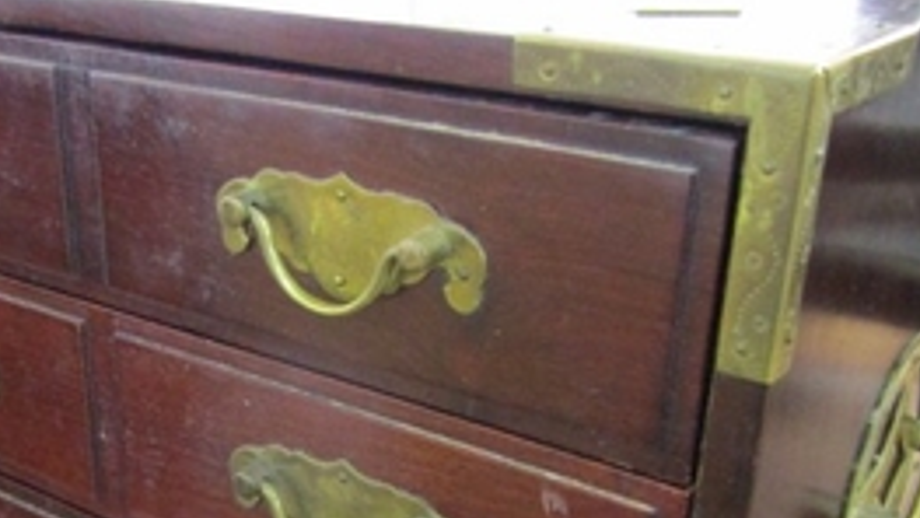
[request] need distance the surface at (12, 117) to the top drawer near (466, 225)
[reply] about 0.16 m
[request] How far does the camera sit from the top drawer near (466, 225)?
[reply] about 0.39 m
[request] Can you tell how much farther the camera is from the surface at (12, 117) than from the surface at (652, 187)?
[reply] about 0.12 m
